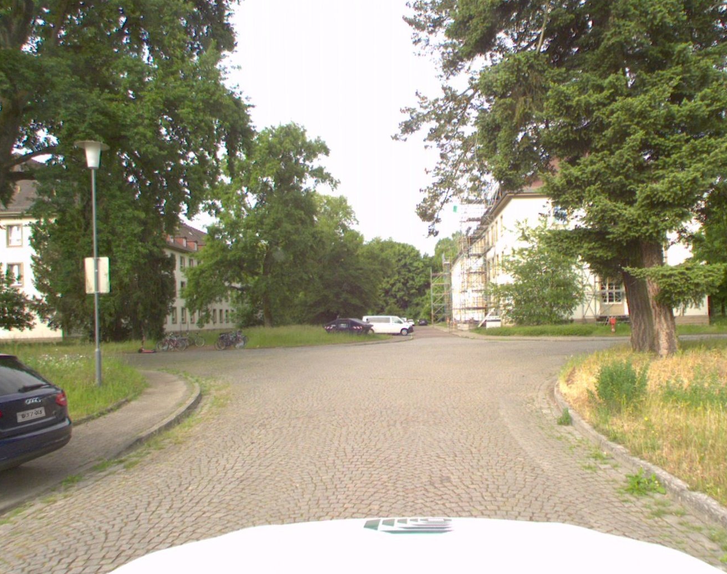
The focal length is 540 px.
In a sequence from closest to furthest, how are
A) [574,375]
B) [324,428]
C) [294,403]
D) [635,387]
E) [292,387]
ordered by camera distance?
[635,387]
[324,428]
[294,403]
[574,375]
[292,387]

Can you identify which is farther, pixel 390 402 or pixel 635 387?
pixel 390 402

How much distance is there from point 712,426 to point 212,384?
12.2 m

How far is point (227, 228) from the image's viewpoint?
55372 mm

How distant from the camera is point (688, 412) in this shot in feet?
20.0

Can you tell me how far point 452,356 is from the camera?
67.4ft

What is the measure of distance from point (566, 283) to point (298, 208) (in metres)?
32.6

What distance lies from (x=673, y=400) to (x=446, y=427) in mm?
3002

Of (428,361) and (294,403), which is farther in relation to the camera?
(428,361)

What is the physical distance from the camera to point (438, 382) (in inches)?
485

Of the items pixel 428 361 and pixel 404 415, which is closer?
pixel 404 415

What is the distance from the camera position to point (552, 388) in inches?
442

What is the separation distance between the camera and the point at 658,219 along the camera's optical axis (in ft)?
35.1

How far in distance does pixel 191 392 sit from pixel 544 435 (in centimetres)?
846

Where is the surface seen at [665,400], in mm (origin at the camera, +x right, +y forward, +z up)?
(3908, 6648, -1442)

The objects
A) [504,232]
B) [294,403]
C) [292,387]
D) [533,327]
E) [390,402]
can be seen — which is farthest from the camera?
[504,232]

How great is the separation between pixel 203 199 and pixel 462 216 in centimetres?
4107

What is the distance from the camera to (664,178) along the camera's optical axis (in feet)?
33.7

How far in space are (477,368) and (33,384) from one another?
11.9 meters

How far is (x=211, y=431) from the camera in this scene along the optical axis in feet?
26.6

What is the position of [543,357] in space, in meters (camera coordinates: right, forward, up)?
(6.64, 19.23, -2.54)

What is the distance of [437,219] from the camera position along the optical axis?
17.9m

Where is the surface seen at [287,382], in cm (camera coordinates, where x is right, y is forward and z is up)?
(-191, 1396, -243)
